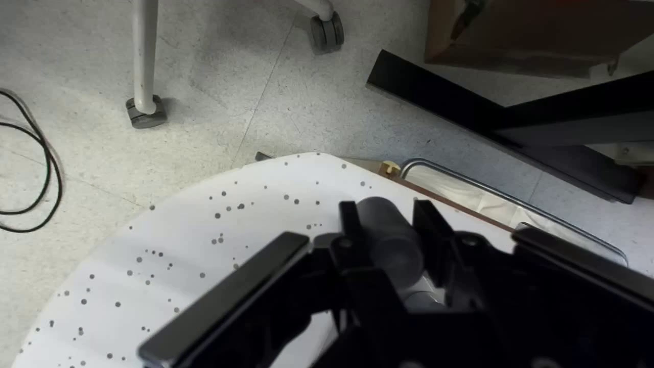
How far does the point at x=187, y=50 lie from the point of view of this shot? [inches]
30 in.
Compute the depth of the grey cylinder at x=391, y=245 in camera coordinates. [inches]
6 in.
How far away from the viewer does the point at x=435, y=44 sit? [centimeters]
71 cm.
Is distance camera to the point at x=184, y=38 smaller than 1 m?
Yep.
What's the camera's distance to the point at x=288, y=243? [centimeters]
12 cm.
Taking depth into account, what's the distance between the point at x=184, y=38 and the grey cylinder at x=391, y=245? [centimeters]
76 cm.
